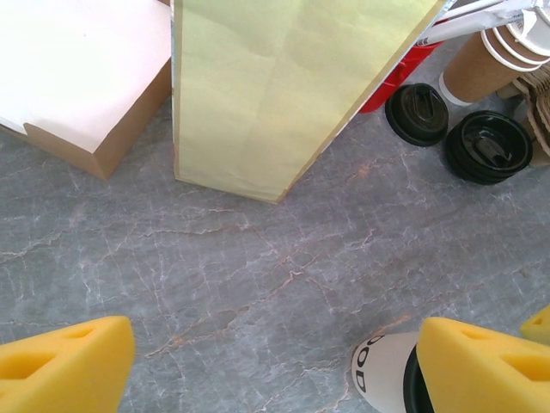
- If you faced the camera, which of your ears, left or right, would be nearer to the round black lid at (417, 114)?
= left
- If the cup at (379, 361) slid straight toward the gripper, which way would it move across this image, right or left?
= left
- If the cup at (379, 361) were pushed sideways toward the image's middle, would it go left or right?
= left
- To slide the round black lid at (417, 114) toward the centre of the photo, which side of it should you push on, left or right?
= right
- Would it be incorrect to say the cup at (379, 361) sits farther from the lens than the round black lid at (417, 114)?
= yes
